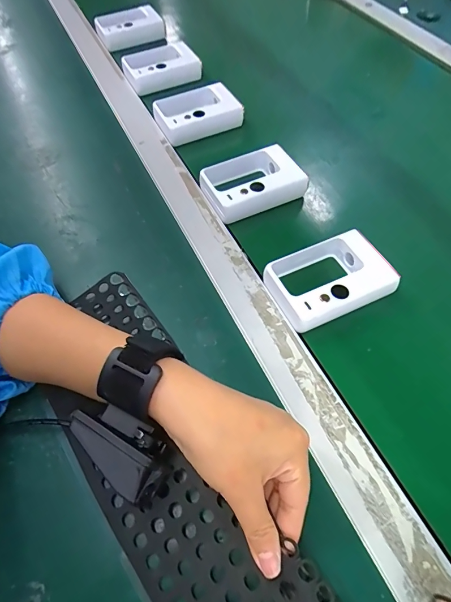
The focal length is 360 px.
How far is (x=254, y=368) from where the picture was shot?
0.934ft

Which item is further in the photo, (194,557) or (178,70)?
(178,70)

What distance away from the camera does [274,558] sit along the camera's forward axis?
0.654ft

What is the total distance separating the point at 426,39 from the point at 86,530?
0.692 m

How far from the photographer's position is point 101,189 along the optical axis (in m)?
0.387

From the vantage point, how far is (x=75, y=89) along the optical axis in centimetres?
69.3

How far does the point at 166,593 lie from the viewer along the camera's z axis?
8.18 inches

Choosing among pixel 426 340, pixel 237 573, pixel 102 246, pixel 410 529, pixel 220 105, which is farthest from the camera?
pixel 426 340

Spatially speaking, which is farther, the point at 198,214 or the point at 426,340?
the point at 426,340

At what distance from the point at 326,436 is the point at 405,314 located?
1.946ft

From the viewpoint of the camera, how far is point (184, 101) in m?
0.457

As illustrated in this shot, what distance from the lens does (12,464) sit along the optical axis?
0.242 meters

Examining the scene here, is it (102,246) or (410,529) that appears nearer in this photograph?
(410,529)

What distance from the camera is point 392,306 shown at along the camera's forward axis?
0.775 metres

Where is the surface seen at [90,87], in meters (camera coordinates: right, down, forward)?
(-0.264, -0.410, 0.697)

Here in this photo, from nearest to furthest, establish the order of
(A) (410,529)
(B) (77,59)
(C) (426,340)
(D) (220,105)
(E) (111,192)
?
(A) (410,529) → (E) (111,192) → (D) (220,105) → (B) (77,59) → (C) (426,340)

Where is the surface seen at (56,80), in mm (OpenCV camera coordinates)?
(-315, -408, 666)

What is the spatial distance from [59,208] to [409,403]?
0.730 metres

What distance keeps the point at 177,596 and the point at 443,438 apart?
659 mm

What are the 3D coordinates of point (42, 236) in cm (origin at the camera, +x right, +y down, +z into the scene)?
(-18.2, -6.4, 34.9)

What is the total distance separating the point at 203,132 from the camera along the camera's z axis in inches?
17.16

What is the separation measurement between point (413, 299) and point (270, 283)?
55.5 centimetres

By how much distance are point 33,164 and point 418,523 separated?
1.543 feet
